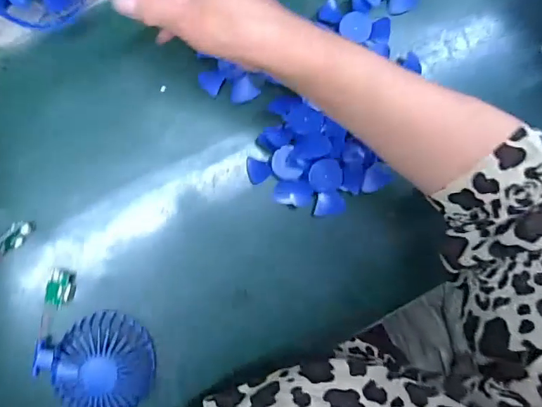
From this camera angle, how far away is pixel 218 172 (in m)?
0.410

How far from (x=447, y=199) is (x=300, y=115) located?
13.5 centimetres

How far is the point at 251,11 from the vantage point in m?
0.260

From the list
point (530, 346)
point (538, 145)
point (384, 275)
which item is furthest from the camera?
point (384, 275)

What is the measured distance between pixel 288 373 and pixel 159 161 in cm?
21.6

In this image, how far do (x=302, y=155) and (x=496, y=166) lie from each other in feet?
0.497

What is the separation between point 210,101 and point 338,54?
15.8 cm

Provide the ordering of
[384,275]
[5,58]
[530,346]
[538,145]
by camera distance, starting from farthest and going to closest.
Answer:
[384,275] → [5,58] → [538,145] → [530,346]

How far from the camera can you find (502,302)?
0.297 metres

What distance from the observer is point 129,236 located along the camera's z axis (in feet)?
1.299

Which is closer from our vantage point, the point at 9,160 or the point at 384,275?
the point at 9,160

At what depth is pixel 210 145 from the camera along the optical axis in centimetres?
40.5

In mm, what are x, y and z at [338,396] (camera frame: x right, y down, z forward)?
(38, 121, 296)

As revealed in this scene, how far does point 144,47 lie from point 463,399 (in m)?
0.358

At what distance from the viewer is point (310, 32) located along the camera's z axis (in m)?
0.270

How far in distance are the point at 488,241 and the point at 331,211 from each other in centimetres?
13.0

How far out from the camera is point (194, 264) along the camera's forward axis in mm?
412

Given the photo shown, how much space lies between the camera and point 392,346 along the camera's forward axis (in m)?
0.584

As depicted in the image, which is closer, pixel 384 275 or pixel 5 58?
pixel 5 58

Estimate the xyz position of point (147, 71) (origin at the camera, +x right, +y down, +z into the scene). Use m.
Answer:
(-0.121, -0.128, 0.381)

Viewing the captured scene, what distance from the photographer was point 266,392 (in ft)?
1.044

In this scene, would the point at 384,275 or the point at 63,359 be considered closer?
the point at 63,359

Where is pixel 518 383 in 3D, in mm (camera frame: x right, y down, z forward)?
(128, 95, 270)
